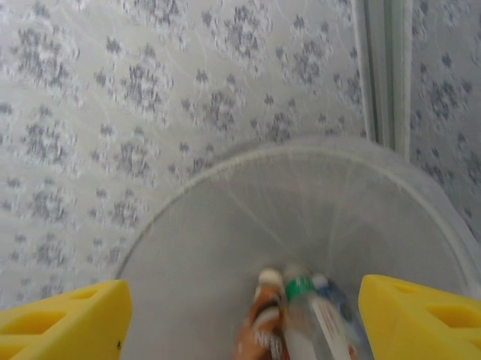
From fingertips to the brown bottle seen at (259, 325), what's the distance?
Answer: Roughly 27.1 centimeters.
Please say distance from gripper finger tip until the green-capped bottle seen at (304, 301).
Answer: Roughly 28.6 centimeters.
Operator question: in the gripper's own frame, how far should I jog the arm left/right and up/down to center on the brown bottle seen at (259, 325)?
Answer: Right 2.0 centimeters and down 21.8 centimeters.
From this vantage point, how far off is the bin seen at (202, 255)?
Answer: Roughly 32.2 centimeters.
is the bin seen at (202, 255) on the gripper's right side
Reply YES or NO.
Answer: NO.
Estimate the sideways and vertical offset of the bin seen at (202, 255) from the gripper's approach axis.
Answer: Left 4.3 centimeters and down 14.0 centimeters.
